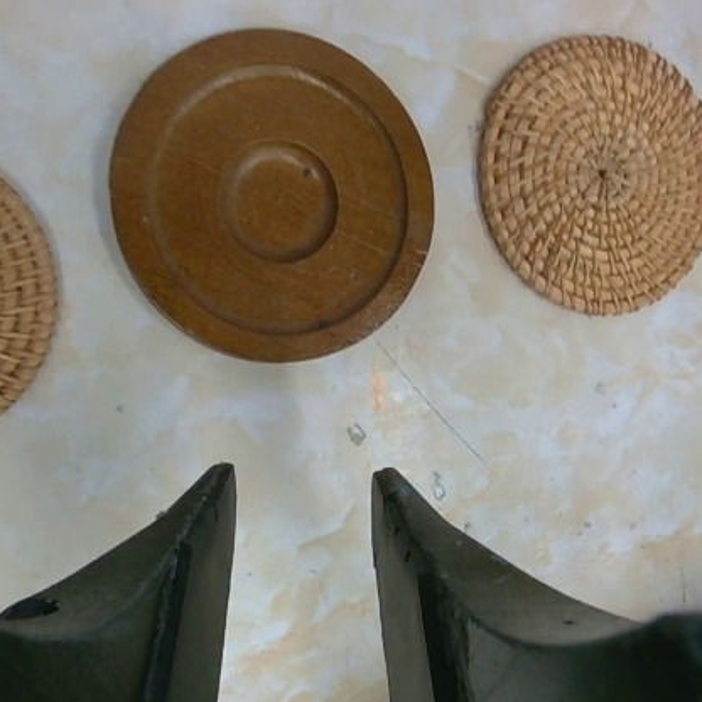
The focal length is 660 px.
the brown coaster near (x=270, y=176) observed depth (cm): 22
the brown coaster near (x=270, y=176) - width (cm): 11
